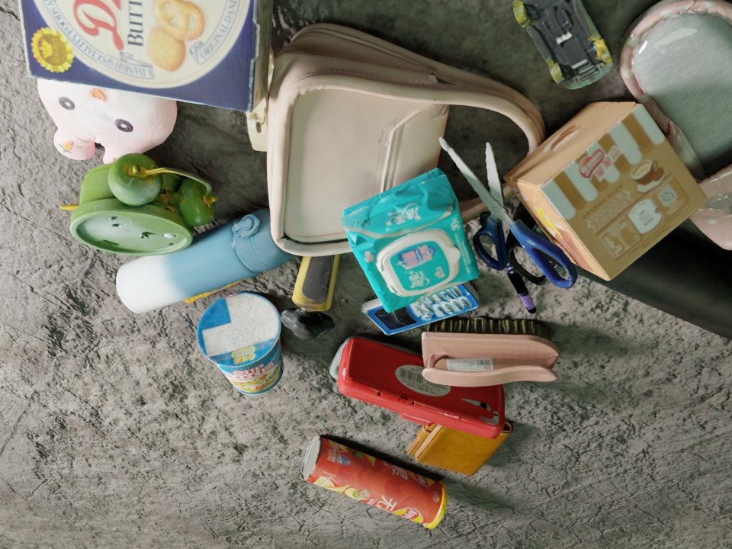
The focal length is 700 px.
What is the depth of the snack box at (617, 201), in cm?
53.8
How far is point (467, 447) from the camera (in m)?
0.936
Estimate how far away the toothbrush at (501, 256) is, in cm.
68.3
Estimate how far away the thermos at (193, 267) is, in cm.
74.8
